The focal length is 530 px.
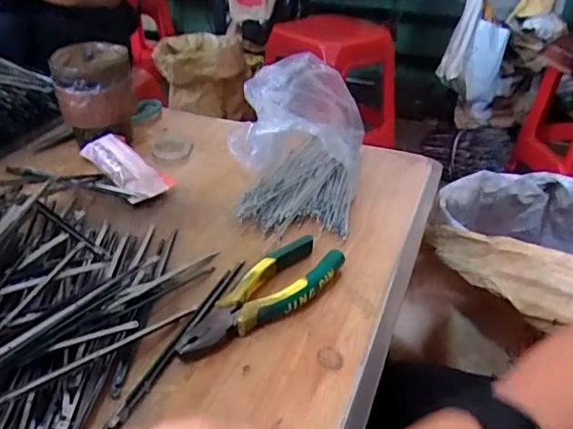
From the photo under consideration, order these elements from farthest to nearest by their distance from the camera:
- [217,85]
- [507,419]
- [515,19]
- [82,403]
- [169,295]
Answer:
[515,19] > [217,85] > [169,295] > [82,403] > [507,419]

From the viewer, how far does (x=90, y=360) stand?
0.34 m

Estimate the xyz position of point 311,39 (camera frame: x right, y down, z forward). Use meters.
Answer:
(0.081, -0.569, 1.711)

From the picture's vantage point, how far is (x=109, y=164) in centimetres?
56.9

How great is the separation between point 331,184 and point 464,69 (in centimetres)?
185.6

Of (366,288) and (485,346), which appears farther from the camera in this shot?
(485,346)

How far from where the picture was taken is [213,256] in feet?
1.53

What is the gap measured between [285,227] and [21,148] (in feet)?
1.14

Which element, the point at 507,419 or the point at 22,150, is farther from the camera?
the point at 22,150

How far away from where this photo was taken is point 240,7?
2.26 m

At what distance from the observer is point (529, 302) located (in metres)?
0.55

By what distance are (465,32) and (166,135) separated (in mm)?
1807

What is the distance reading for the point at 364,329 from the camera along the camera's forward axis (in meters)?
0.40

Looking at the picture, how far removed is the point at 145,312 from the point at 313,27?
1441mm

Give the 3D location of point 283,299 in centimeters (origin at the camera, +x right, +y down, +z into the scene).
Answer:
(-0.2, 6.5, 40.4)

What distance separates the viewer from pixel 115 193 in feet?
1.75

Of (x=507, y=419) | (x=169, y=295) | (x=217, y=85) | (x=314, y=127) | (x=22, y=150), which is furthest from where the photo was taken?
(x=217, y=85)

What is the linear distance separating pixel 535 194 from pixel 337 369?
0.61m

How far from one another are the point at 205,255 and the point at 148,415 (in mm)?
168

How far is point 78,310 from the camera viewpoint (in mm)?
363

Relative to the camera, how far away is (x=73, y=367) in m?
0.33

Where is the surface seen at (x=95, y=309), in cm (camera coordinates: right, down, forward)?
(-13.5, 6.7, 37.1)

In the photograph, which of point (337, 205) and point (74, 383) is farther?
point (337, 205)
